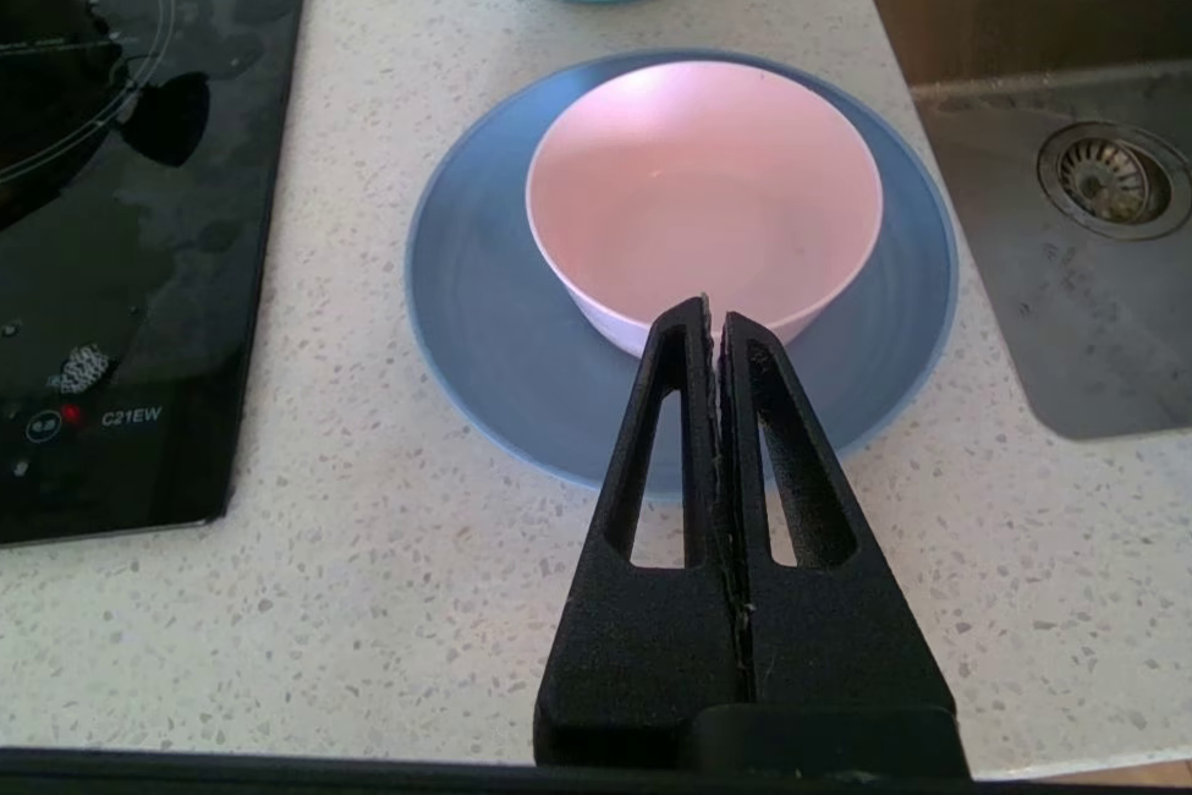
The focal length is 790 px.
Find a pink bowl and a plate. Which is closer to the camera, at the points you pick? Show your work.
Pink bowl: pixel (702, 191), depth ≈ 30.6 cm
Plate: pixel (481, 319), depth ≈ 26.9 cm
Comparison: 26.9 < 30.6
Closer to the camera: plate
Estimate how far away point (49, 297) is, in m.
0.284
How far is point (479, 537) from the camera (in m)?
0.251
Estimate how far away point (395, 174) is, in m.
0.319
